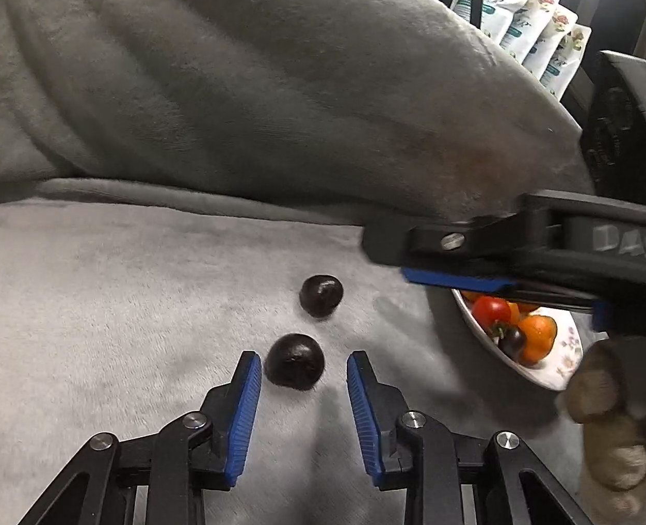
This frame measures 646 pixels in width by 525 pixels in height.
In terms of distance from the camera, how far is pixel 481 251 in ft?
0.298

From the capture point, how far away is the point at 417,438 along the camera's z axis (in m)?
0.071

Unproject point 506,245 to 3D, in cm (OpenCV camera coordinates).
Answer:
(5.1, -0.5, 7.7)

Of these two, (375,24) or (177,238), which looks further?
(177,238)

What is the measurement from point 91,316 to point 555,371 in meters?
0.319

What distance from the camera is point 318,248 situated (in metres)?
0.225

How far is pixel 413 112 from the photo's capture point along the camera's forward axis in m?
0.191

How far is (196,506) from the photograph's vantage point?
0.158 ft

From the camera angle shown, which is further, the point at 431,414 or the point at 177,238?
the point at 177,238

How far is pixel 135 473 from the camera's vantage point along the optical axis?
0.056 meters

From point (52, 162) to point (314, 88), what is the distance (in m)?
0.185

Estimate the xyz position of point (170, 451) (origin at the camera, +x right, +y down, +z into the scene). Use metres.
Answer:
(-0.036, 0.045, 0.060)

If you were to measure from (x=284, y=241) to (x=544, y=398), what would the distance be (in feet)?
0.801

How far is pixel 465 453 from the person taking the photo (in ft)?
0.224

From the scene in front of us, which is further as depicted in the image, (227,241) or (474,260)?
(227,241)

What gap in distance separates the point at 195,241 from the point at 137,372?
0.305 feet

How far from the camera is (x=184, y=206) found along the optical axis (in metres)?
0.205

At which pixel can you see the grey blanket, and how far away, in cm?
[52,297], 12.1 cm
